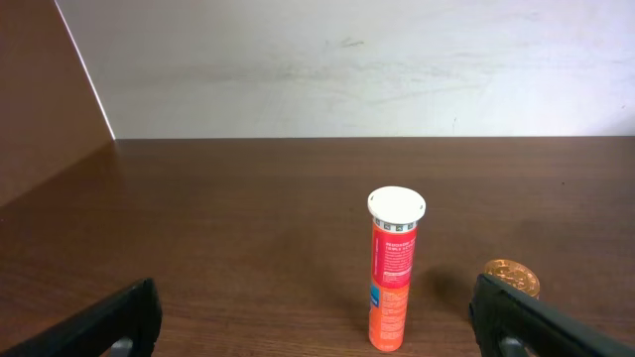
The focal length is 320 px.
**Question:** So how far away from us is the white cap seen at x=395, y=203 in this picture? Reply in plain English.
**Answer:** I'd estimate 0.188 meters.

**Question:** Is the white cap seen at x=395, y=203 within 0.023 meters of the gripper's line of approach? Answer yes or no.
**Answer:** no

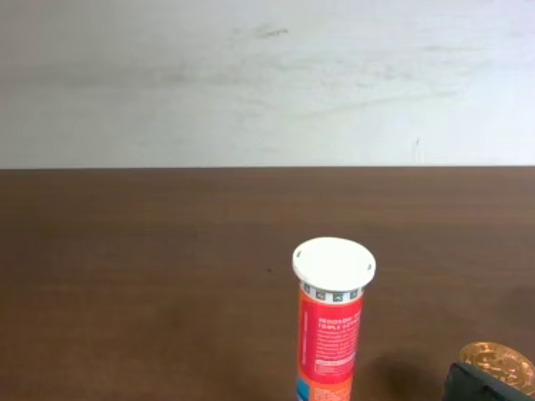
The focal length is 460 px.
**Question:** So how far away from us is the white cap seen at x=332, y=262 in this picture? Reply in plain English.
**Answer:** I'd estimate 0.188 meters.

